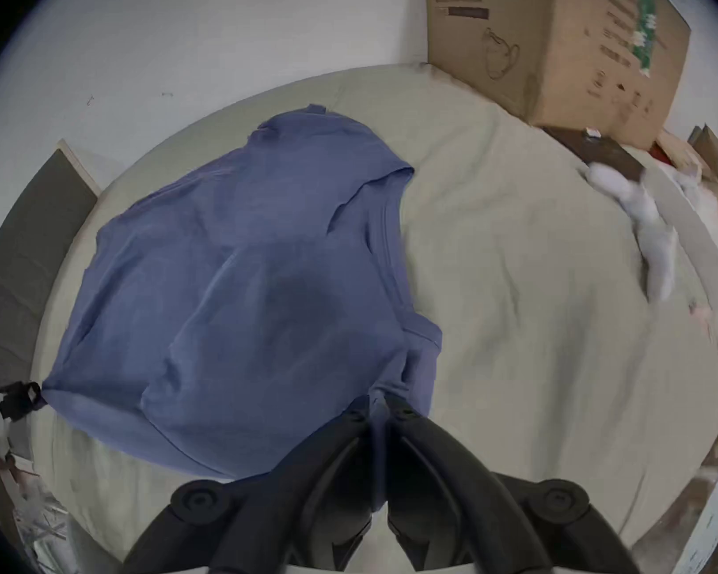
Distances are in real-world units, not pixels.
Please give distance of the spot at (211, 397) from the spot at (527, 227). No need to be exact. 31 cm
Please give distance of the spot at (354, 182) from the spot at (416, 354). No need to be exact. 19 cm
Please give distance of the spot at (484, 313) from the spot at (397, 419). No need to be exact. 12 cm
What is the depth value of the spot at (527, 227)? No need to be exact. 20 cm
